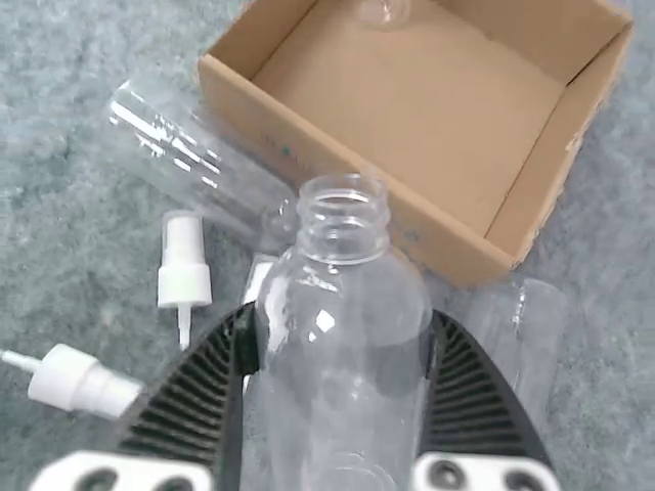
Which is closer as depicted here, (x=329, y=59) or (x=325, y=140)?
(x=325, y=140)

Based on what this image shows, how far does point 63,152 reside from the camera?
232mm

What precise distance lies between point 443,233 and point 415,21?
170 millimetres

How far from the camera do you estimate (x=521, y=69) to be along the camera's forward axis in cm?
28.0

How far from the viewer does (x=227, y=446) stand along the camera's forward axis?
8.7 cm

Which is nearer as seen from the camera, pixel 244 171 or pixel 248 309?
pixel 248 309

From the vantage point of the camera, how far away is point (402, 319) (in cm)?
11.3

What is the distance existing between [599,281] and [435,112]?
130 millimetres

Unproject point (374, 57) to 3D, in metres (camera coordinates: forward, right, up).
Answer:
(0.276, 0.022, 0.113)

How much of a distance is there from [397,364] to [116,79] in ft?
0.736

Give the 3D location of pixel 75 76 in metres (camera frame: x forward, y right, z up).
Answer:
(0.246, -0.139, 0.090)

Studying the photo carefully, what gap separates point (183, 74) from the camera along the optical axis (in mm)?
255

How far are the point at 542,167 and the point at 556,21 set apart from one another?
8.2 centimetres

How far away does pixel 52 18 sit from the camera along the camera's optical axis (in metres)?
0.255

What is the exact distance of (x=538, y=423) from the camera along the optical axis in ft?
0.732

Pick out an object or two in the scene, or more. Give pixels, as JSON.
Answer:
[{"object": "open clear bottle", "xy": [343, 266]}]

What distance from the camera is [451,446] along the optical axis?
0.275 feet

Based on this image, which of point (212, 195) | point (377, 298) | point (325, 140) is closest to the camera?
point (377, 298)
